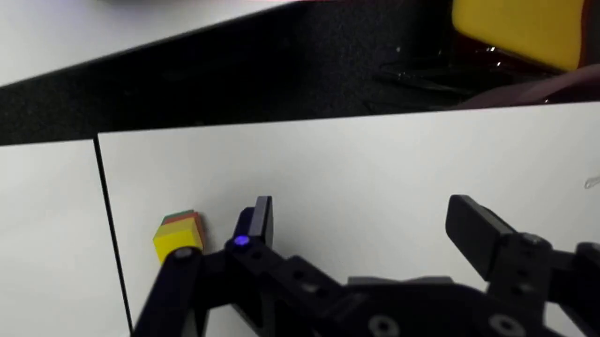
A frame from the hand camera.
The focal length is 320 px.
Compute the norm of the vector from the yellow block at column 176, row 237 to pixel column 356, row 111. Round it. About 112 cm.
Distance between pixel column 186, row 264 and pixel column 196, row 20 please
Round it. About 48 cm, straight-line.
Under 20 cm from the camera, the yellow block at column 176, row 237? no
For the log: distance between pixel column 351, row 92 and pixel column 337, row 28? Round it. roughly 27 cm
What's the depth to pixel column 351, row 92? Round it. Its depth is about 137 cm.
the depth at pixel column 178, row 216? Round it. Roughly 52 cm.
